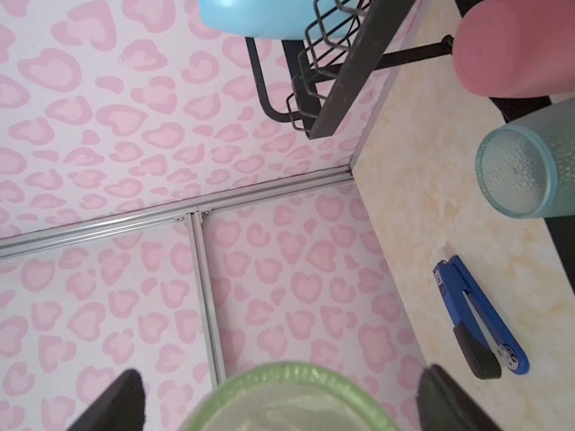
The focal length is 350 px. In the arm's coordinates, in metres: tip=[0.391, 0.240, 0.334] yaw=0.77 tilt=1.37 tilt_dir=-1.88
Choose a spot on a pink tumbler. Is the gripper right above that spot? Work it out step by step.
Pink tumbler: pixel (565, 33)
Going straight down, the gripper lands: right of the picture
Error right in the picture ≈ -0.133 m
Error up in the picture ≈ -0.014 m
Picture right, in the arm's axes = (cos(yaw), sin(yaw)) = (cos(0.77), sin(0.77)) = (0.718, 0.696)
Picture up, in the arm's axes = (-sin(yaw), cos(yaw)) = (-0.696, 0.718)
Move = error right * picture right + error up * picture up = -0.133 * (0.718, 0.696) + (-0.014) * (-0.696, 0.718) = (-0.086, -0.103) m
New position = tip + move = (0.391, 0.240) + (-0.086, -0.103) = (0.305, 0.137) m
Distance to move = sqrt((-0.086)^2 + (-0.103)^2) = 0.134 m
Lined up (within 0.02 m)? 0.134 >= 0.02, so no
